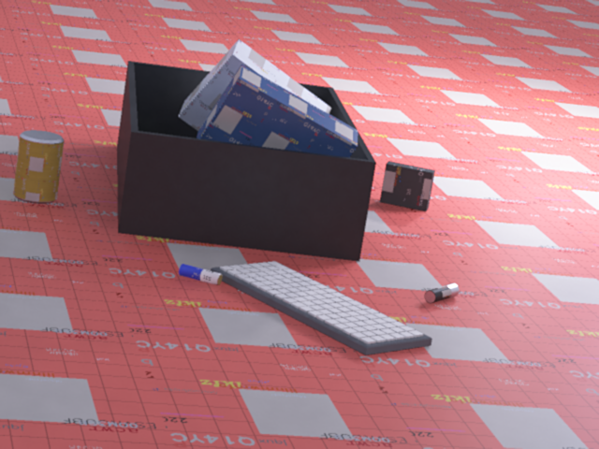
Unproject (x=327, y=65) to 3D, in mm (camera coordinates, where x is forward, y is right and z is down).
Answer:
(4711, 72, -418)

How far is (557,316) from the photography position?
2.840 meters

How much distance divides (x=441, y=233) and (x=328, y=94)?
16.42 inches

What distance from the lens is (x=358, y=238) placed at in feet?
9.708

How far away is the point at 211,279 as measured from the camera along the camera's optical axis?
2.721 metres

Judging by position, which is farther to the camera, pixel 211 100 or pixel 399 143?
pixel 399 143

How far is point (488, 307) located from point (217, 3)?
9.165ft

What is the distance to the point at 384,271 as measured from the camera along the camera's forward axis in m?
2.935

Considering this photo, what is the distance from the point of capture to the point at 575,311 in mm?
2885

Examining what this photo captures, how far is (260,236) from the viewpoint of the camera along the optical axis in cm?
294.1

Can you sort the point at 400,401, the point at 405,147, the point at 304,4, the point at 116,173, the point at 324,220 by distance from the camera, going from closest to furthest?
the point at 400,401 < the point at 324,220 < the point at 116,173 < the point at 405,147 < the point at 304,4

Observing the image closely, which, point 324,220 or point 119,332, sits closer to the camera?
point 119,332

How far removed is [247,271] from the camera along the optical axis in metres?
2.760

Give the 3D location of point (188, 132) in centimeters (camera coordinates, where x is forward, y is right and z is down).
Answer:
(348.4, -21.5, -17.8)

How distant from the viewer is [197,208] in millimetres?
2917

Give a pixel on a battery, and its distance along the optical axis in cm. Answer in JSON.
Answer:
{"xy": [442, 293], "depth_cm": 281.1}

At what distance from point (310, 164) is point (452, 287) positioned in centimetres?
30.8

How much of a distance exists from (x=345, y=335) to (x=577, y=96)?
2.431m

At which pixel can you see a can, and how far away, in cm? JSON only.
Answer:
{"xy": [38, 166], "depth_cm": 299.0}
